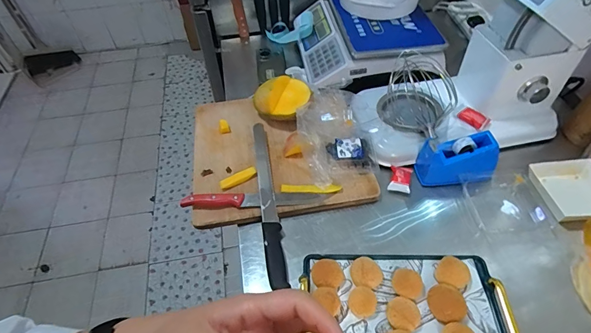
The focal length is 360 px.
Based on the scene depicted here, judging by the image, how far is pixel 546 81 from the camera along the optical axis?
687 mm

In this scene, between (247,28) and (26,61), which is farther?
(26,61)

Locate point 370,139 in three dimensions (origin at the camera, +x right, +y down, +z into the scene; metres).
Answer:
(0.152, -0.056, 0.732)

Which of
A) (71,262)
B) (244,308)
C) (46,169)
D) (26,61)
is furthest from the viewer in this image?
(26,61)

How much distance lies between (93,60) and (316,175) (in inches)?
77.96

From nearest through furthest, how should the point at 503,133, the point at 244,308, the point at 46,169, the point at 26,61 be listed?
the point at 244,308
the point at 503,133
the point at 46,169
the point at 26,61

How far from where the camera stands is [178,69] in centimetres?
212.1

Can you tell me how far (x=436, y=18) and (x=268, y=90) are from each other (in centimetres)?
71.8

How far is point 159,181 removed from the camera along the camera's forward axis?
165.5 cm

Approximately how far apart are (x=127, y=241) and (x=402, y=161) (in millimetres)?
1199

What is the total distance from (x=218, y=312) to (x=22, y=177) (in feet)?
6.079

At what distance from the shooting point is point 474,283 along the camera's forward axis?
57.0 centimetres

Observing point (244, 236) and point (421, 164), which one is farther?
point (421, 164)

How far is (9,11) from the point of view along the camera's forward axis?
1823 millimetres

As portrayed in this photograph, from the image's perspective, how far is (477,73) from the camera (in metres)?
0.807

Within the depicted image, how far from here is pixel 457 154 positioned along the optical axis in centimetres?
66.7

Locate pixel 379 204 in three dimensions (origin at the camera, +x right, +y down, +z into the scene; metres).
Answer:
(0.163, 0.074, 0.698)

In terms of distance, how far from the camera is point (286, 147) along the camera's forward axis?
2.456 feet

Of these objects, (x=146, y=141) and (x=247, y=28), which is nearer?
(x=247, y=28)

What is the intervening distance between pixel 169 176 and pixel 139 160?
18.4 centimetres

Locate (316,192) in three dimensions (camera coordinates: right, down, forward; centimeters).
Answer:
(3.9, 5.0, 68.0)

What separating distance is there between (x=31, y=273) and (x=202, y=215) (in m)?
1.159

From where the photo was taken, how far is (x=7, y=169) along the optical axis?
66.03 inches
